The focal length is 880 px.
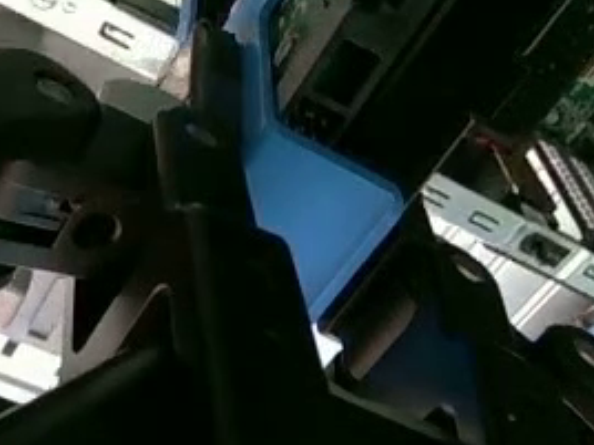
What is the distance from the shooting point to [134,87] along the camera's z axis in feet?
0.42

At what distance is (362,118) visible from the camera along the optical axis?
13.4 cm

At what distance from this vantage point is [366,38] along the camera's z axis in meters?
0.13

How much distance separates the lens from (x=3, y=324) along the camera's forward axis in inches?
21.77

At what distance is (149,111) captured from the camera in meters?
0.12

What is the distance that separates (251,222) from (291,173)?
0.076 feet

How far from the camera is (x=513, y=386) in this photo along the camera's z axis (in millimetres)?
101

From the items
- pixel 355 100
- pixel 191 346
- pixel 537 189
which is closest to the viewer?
pixel 191 346

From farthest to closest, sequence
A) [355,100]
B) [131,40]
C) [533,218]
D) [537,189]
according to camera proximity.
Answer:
[537,189]
[533,218]
[131,40]
[355,100]

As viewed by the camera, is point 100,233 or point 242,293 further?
point 100,233

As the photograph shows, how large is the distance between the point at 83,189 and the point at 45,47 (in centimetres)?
36.9

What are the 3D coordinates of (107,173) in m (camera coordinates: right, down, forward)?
(-0.024, -0.006, 0.110)

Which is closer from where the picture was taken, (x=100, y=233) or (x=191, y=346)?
(x=191, y=346)

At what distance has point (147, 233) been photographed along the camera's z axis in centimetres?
11.0

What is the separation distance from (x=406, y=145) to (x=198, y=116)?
0.109ft

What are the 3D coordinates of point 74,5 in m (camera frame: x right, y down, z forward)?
(-0.071, -0.069, 0.273)

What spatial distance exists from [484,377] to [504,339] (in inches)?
0.67

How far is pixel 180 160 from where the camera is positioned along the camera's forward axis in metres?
0.11

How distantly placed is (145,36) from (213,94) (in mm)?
156

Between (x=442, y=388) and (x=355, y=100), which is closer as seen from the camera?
(x=442, y=388)

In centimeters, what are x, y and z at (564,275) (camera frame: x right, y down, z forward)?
(10.1, 2.0, 34.4)

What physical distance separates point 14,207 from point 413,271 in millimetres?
57

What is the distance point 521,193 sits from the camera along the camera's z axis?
0.35 meters
